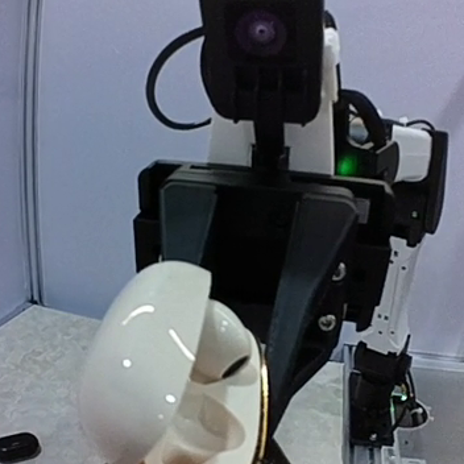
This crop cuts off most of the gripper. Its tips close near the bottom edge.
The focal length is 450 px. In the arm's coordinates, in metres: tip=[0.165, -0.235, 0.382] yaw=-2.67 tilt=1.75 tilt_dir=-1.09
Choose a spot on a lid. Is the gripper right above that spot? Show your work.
Lid: pixel (141, 356)
Where the gripper would land: (196, 457)
Gap right in the picture ≈ -0.011 m
Gap up in the picture ≈ -0.016 m, ignoring height (the point only appears above the landing spot because of the viewpoint)
Picture right, in the arm's axes = (cos(yaw), sin(yaw)) = (cos(-2.67), sin(-2.67)) = (-0.891, -0.454)
Picture up, in the arm's axes = (-sin(yaw), cos(yaw)) = (0.454, -0.891)
Move = gap right × picture right + gap up × picture up = -0.011 × (-0.891, -0.454) + (-0.016) × (0.454, -0.891) = (0.003, 0.019) m
Target = tip + move = (0.165, -0.235) + (0.003, 0.019) = (0.168, -0.216) m
Distance to move = √(0.003² + 0.019²) = 0.019 m
Lined up (within 0.02 m)? 0.019 < 0.02, so yes
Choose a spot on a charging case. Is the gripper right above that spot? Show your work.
Charging case: pixel (174, 393)
Where the gripper would land: (196, 457)
Gap right in the picture ≈ -0.006 m
Gap up in the picture ≈ -0.020 m, ignoring height (the point only appears above the landing spot because of the viewpoint)
Picture right, in the arm's axes = (cos(yaw), sin(yaw)) = (cos(-2.67), sin(-2.67)) = (-0.891, -0.454)
Picture up, in the arm's axes = (-sin(yaw), cos(yaw)) = (0.454, -0.891)
Move = gap right × picture right + gap up × picture up = -0.006 × (-0.891, -0.454) + (-0.020) × (0.454, -0.891) = (-0.004, 0.021) m
Target = tip + move = (0.165, -0.235) + (-0.004, 0.021) = (0.161, -0.214) m
Distance to move = √((-0.004)² + 0.021²) = 0.021 m
Lined up (within 0.02 m)? 0.021 ≥ 0.02, so no
